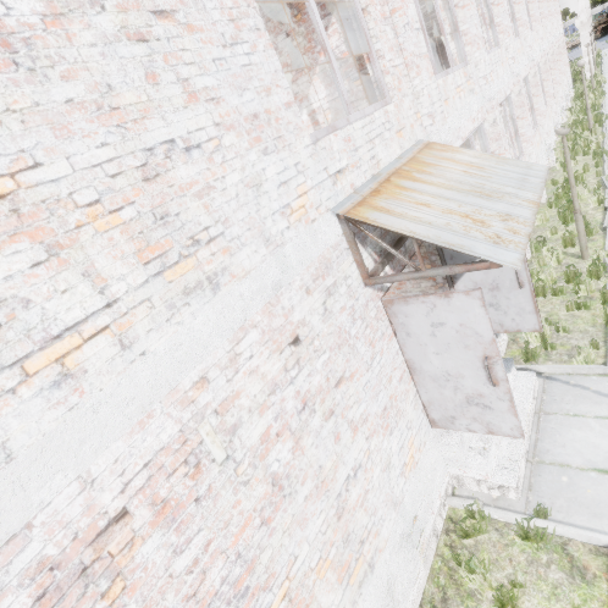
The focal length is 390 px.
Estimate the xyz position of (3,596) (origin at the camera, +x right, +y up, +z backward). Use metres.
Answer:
(-1.44, -1.40, -1.89)

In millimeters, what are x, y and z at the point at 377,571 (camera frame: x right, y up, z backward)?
(799, -2906, -4308)

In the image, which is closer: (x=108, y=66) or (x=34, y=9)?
(x=34, y=9)

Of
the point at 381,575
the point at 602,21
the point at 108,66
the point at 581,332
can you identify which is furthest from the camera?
the point at 602,21

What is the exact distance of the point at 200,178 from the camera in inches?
117

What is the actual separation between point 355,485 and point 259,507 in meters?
1.38

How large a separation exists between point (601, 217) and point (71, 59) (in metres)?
13.7

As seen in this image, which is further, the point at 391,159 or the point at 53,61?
the point at 391,159

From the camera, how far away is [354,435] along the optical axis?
4.21 m

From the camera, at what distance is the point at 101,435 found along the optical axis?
228 centimetres

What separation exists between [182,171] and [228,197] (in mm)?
436

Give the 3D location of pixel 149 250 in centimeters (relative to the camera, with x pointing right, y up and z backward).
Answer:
(-104, 36, -260)

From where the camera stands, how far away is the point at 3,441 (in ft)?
6.34

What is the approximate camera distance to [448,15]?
9.12 m

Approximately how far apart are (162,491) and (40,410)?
0.93 metres

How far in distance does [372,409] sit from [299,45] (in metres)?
6.02

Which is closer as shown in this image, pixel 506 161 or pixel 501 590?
pixel 501 590

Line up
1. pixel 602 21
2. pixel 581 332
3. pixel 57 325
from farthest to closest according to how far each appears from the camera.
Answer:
1. pixel 602 21
2. pixel 581 332
3. pixel 57 325

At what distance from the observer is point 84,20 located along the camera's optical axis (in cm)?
240

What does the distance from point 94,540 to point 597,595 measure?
5.17 metres

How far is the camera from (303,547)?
347 cm

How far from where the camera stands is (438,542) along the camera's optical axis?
5475 millimetres

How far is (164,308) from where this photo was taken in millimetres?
2650
